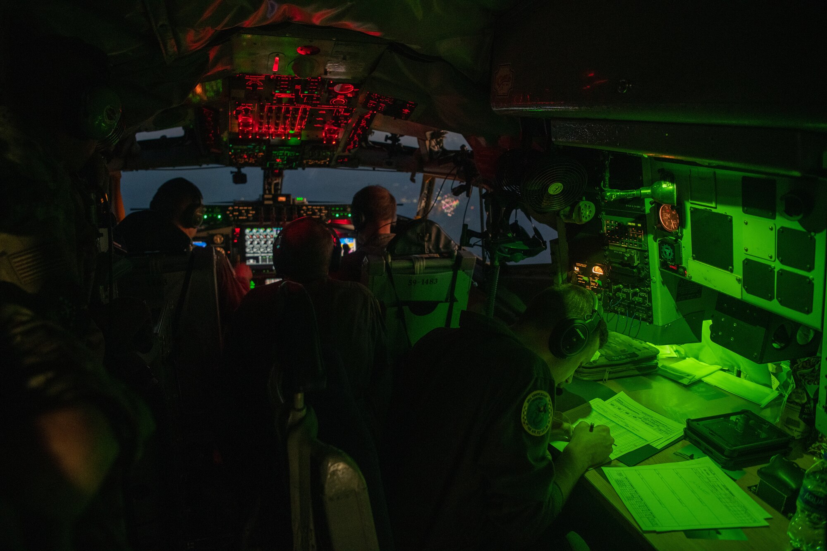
Input: From where this photo was taken, how far away is the green-shaded lamp?
A) 102.8 inches B) 54.8 inches
Output: B
Input: Checking: how far is the aviator headset at [91, 95] from my camera right now?
A) 41.2 inches B) 24.1 inches
Output: A
Input: If I'm looking through this camera, how far away is the headset ear cup at [98, 113]?
A) 21.2 inches B) 41.5 inches
Output: B
Input: How far does the camera sit from the checklist paper at [684, 497]?
A) 81.8 inches B) 10.7 inches C) 21.0 inches D) 41.5 inches
Output: D
Input: Quick one: the spot at pixel [684, 65] or the spot at pixel [175, 4], which is farther out from the camera?
A) the spot at pixel [684, 65] B) the spot at pixel [175, 4]
Output: B
Input: Depth of the spot at pixel [748, 265] from the viewer?
A) 29.5 inches B) 45.3 inches
Output: B
